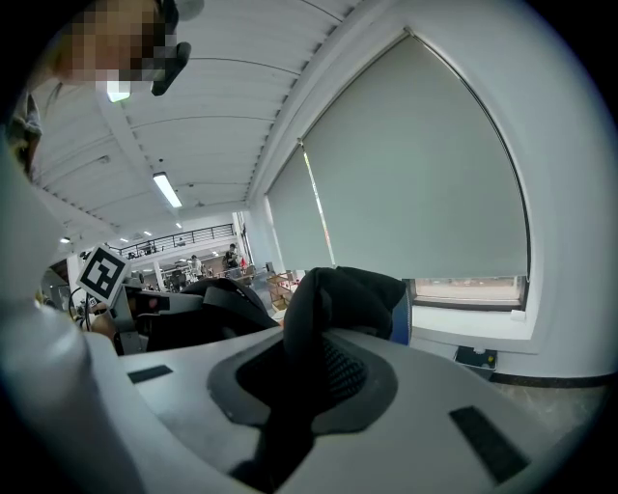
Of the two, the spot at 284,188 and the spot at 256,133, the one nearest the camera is the spot at 256,133.
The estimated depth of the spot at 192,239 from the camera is 14.1 feet.
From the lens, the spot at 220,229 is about 15.3 feet away.
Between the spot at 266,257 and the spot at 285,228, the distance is 3.7 feet.
